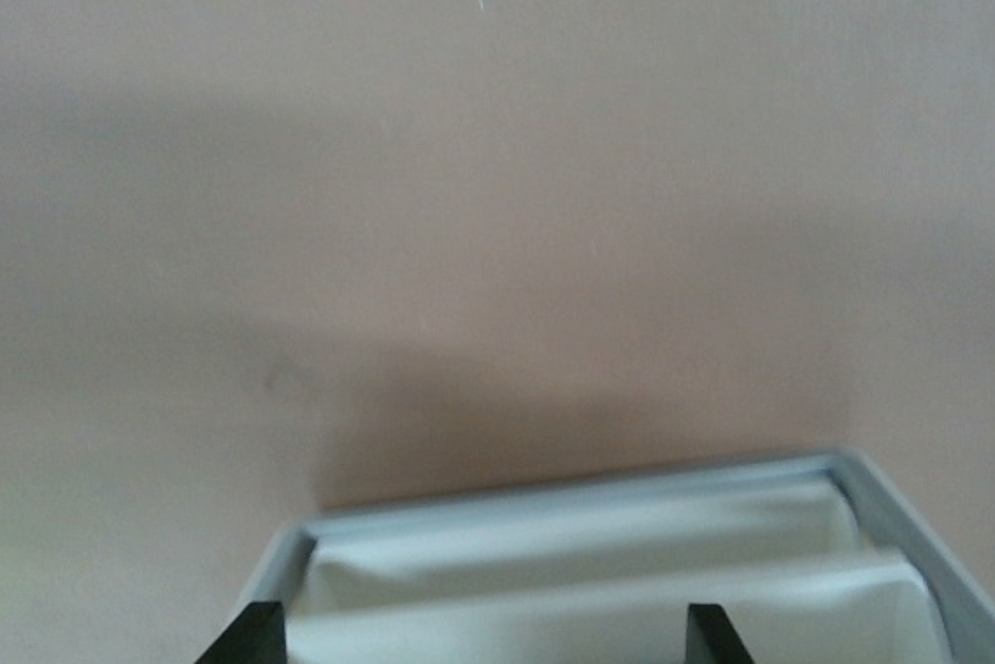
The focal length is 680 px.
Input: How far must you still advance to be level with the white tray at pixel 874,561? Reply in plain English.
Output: The approach-axis offset between the TCP and the white tray at pixel 874,561 is 93 millimeters.
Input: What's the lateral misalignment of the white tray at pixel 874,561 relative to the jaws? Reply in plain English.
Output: To be in line with the white tray at pixel 874,561, the fingertips should slide 142 millimeters right.
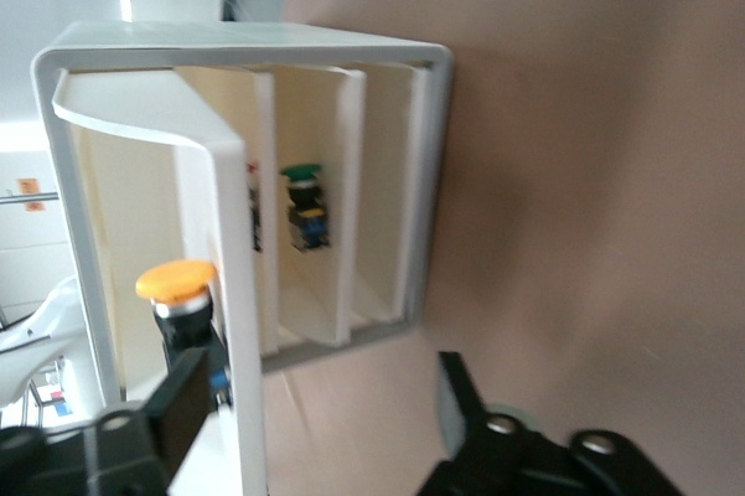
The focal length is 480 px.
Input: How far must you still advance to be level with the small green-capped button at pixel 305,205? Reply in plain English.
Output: The approach-axis offset between the TCP and the small green-capped button at pixel 305,205 is 283 millimeters.
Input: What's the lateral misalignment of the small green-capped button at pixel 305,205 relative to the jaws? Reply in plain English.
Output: To be in line with the small green-capped button at pixel 305,205, the fingertips should slide 33 millimeters left.
